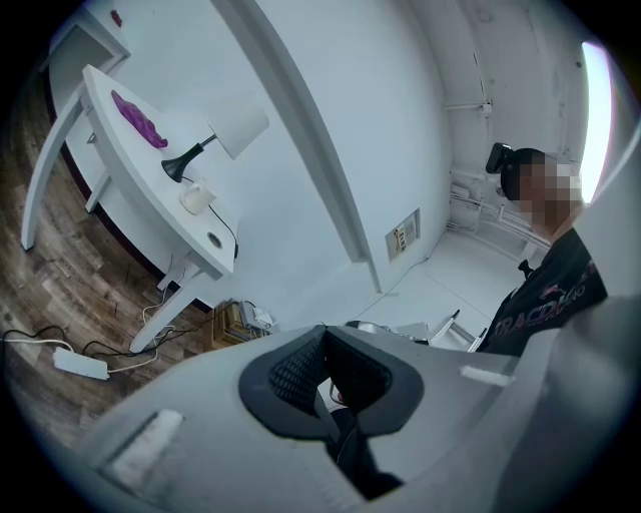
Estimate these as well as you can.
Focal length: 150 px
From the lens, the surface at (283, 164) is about 0.833m away.
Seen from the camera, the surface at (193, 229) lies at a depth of 0.336m.
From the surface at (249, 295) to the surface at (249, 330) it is 0.283m.
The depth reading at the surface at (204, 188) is 0.349m.
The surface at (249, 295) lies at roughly 1.118m from the camera.
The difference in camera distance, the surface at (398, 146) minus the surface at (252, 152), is 0.241m.
